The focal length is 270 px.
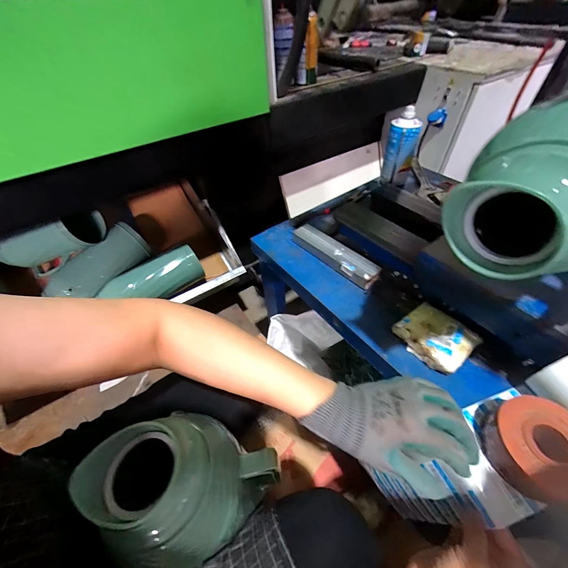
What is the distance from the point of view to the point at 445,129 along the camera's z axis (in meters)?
1.000

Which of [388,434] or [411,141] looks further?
[411,141]

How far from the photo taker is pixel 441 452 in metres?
0.257

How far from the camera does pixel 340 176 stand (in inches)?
47.10

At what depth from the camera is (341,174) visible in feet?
3.932

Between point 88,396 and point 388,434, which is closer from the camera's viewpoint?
point 388,434

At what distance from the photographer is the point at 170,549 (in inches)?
9.04

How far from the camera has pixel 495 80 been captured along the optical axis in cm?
87.6

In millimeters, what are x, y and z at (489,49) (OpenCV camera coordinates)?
(832, -948, 1084)

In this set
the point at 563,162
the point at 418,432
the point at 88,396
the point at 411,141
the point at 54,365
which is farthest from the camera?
the point at 88,396

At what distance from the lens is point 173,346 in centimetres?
29.6

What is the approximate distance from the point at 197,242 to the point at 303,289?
2.677ft

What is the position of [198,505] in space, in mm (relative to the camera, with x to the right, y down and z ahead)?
(-76, 197, 238)

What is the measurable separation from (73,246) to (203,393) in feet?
2.454

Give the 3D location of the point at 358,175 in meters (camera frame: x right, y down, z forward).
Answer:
(0.337, -0.496, 1.220)

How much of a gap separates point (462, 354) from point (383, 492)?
0.943ft

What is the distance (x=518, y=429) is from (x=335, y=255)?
14.06 inches

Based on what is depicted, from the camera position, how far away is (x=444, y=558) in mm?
271

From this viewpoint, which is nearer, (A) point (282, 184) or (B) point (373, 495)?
(B) point (373, 495)

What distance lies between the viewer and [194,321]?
0.319 m

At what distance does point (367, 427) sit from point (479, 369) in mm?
236

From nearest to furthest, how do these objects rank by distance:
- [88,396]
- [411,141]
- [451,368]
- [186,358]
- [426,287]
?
1. [186,358]
2. [451,368]
3. [426,287]
4. [411,141]
5. [88,396]

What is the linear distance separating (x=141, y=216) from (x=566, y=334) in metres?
1.289
